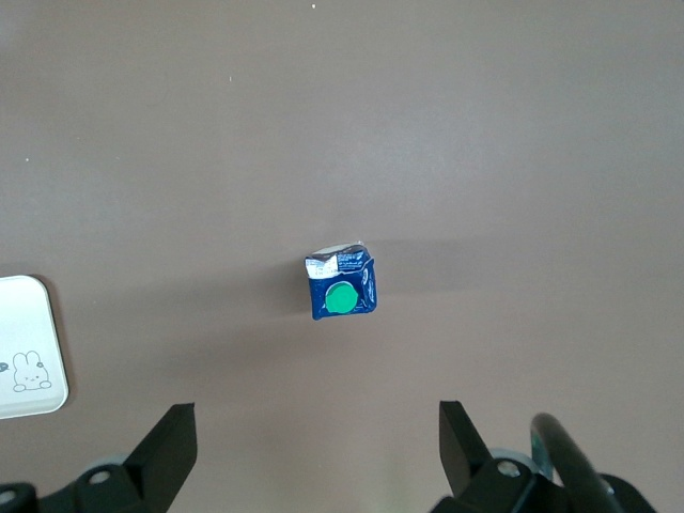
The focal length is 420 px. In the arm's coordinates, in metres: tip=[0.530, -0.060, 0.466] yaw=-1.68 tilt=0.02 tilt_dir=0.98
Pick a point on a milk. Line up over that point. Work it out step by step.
Milk: pixel (342, 286)
Spot straight below the gripper: (336, 289)
Error right in the image ≈ 0.006 m
Error up in the image ≈ 0.002 m
Image right, in the arm's axes = (cos(yaw), sin(yaw)) = (cos(-1.68), sin(-1.68)) = (-0.109, -0.994)
Image up, in the arm's axes = (-sin(yaw), cos(yaw)) = (0.994, -0.109)
Move = error right × image right + error up × image up = 0.006 × (-0.109, -0.994) + 0.002 × (0.994, -0.109) = (0.001, -0.006) m
New position = tip + move = (0.530, -0.060) + (0.001, -0.006) = (0.531, -0.066) m
Distance to move = √(0.001² + (-0.006)²) = 0.006 m
Lined up before moving (within 0.02 m)? 0.006 < 0.02, so yes
